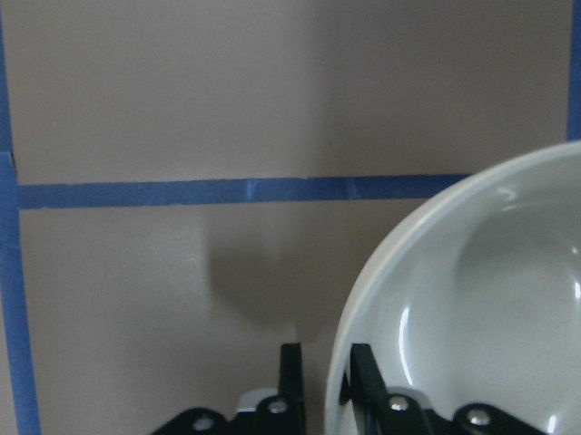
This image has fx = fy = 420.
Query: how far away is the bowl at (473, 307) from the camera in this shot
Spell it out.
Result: Seven inches
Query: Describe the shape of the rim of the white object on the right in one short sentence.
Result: Its rim is smoothly curved, like part of a circle.
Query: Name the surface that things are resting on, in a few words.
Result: A grayish-brown surface with blue tape lines
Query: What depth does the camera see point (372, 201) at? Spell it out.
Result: Seven inches
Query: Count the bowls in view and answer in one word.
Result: One
